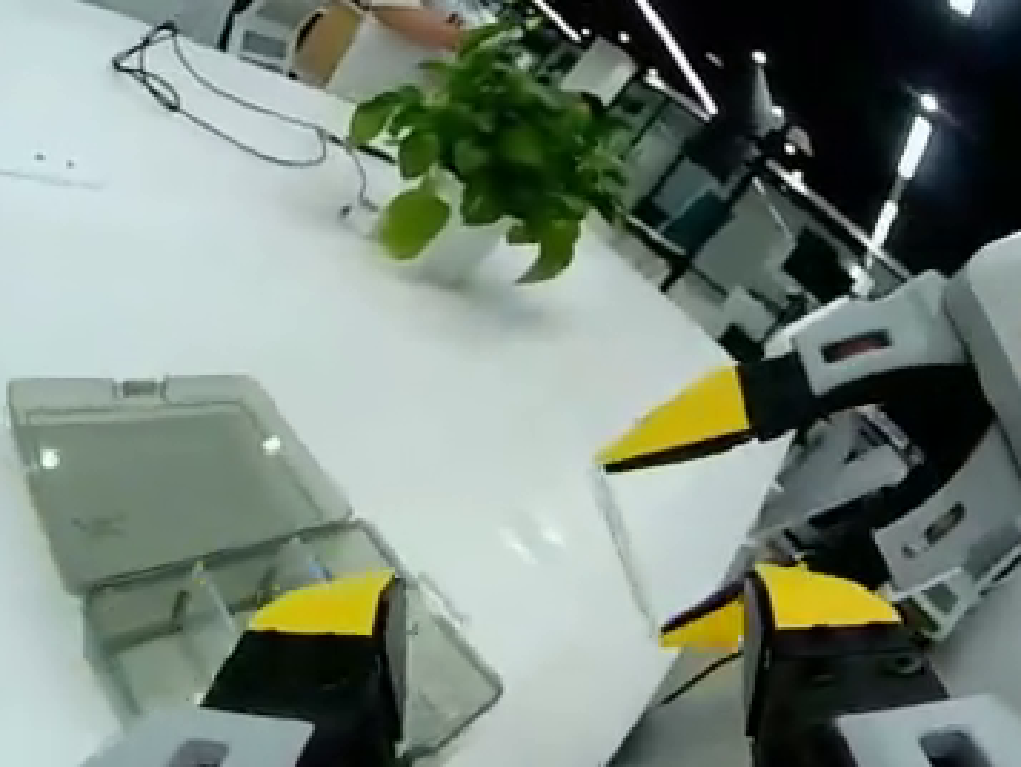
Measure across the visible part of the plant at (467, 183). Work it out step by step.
Physical size ≈ 29.1 cm
Opposite edges: (379, 239), (589, 107)
Size in pixels = √((589 − 379)² + (239 − 107)²) = 248 px
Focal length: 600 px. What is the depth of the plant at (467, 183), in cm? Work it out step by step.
Depth = focal length × physical size ÷ size in pixels = 600 × 29.1 ÷ 248 = 70.4 cm
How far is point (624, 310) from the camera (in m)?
1.341
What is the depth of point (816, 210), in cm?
529.8
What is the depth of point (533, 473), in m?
0.525
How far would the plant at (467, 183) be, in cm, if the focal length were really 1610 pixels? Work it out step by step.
Depth = focal length × physical size ÷ size in pixels = 1610 × 29.1 ÷ 248 = 188.9 cm
